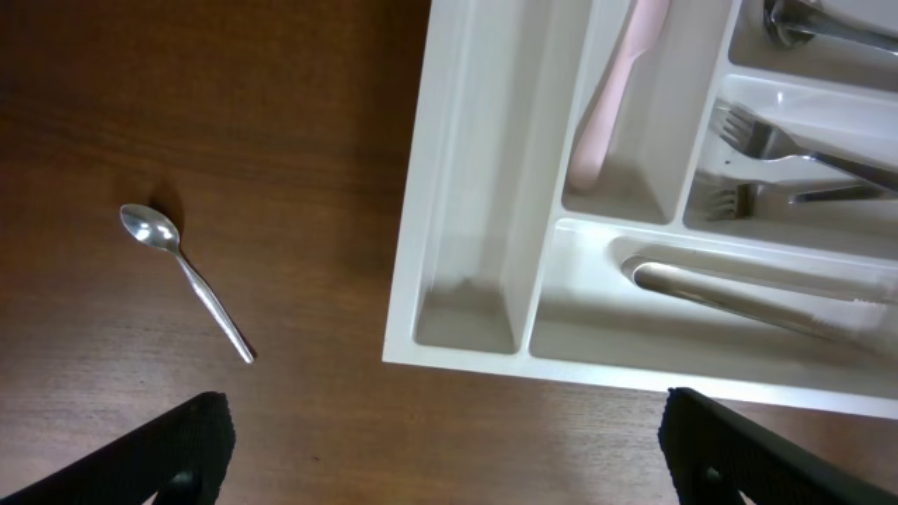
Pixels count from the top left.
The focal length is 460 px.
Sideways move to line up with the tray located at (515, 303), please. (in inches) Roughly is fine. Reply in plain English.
Looks like 2 inches to the right.
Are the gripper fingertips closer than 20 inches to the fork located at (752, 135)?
Yep.
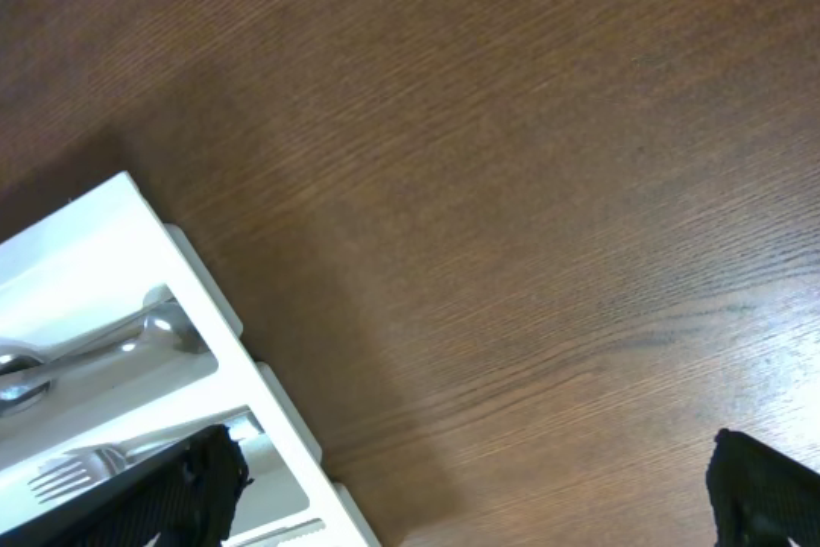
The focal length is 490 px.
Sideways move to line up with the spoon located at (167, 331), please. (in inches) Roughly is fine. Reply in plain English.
Looks like 9 inches to the left.
